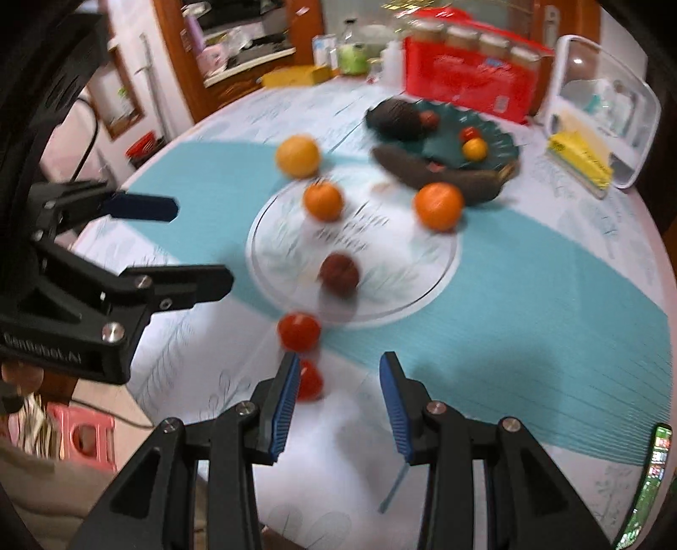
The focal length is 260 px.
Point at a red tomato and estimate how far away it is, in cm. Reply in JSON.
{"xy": [299, 331], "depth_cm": 16.5}
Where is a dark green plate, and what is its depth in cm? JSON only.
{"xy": [440, 147], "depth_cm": 29.5}
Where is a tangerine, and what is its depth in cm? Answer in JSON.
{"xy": [438, 203], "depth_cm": 20.0}
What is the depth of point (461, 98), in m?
0.385
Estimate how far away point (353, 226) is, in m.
0.235
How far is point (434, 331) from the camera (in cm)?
17.8
